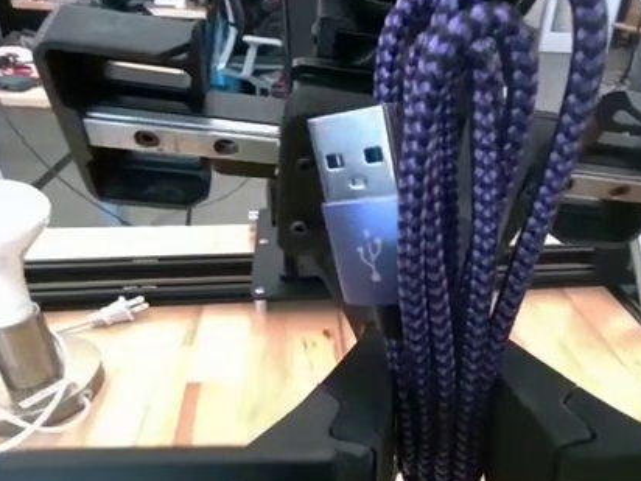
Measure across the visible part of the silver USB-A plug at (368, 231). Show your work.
True size ≈ 3.3 cm
Edges: (348, 111), (381, 304)
Size in pixels = sqrt((381 - 348)^2 + (304 - 111)^2) = 196 px
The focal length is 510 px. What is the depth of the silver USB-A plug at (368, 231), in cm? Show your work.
Depth = focal length * true size / size in pixels = 510 * 3.3 / 196 = 8.6 cm
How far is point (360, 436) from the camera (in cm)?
6.1
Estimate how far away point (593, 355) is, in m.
0.522
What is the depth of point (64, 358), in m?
0.416
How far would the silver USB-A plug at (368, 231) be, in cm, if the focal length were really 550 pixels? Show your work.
Depth = focal length * true size / size in pixels = 550 * 3.3 / 196 = 9.3 cm
